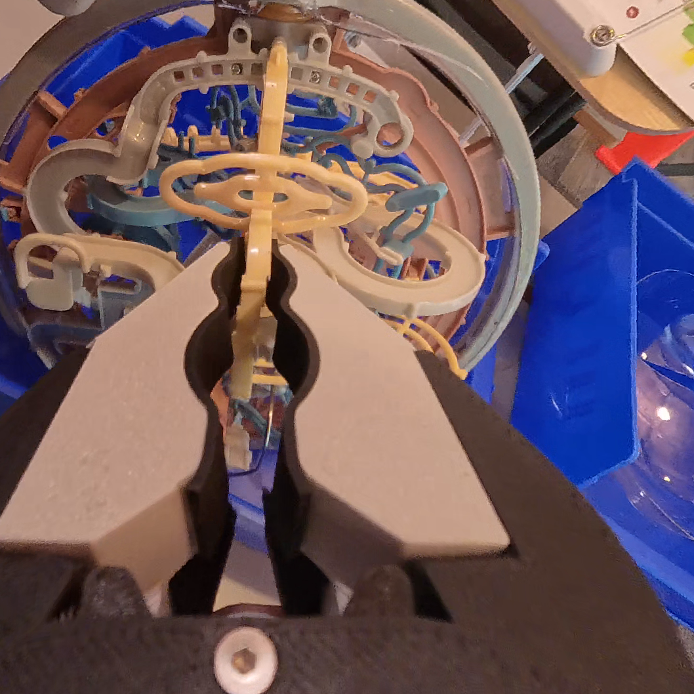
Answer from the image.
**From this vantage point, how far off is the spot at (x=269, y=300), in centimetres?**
Somewhere near 13 centimetres.

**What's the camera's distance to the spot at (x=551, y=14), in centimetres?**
I'd estimate 31 centimetres.

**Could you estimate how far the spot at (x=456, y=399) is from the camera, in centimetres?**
The spot at (x=456, y=399) sits about 9 centimetres away.

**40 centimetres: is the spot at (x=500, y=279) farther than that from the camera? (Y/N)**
N

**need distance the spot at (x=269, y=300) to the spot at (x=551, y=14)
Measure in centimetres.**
29 centimetres or so.

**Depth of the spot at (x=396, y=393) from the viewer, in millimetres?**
89 millimetres or so.

